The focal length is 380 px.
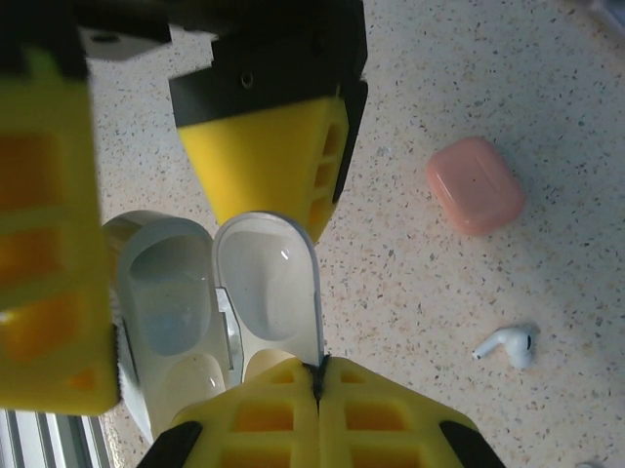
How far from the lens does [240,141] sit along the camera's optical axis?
4.86 inches

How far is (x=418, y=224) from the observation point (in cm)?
25.4

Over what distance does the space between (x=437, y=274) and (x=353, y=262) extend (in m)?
0.06

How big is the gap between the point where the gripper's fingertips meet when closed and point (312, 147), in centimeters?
6.4

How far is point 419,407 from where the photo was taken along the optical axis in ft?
0.22

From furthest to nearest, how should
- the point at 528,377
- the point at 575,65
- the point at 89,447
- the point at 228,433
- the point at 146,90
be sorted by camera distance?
the point at 146,90 > the point at 89,447 > the point at 575,65 > the point at 528,377 > the point at 228,433

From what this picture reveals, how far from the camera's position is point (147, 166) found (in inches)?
12.77

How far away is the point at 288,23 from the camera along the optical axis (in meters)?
0.11

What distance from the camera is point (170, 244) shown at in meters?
0.08

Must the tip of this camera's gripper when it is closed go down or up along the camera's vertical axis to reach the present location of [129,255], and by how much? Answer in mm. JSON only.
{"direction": "up", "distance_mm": 31}

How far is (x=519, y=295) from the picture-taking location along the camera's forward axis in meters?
0.23

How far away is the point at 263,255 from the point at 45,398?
44mm

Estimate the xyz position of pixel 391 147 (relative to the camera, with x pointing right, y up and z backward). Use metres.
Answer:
(0.054, 0.064, -0.269)

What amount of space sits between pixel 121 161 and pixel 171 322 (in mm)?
299

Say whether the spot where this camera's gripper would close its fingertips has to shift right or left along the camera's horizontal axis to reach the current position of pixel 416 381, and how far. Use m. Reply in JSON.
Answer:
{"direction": "right", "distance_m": 0.062}

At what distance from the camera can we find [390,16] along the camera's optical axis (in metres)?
0.29

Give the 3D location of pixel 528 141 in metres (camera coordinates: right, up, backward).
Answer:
(0.138, 0.062, -0.244)

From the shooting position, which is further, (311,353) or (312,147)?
(312,147)

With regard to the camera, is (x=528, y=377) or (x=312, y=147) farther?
(x=528, y=377)

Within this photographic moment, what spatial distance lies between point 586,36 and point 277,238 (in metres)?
0.28

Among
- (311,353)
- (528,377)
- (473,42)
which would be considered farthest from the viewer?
(473,42)

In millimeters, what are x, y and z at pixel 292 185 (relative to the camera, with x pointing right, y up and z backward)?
(-7, 16, -119)

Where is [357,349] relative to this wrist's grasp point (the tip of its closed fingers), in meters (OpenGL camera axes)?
(0.027, -0.038, -0.156)

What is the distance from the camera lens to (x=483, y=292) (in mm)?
235

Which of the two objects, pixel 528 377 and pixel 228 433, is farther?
pixel 528 377

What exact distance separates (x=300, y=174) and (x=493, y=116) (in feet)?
0.64
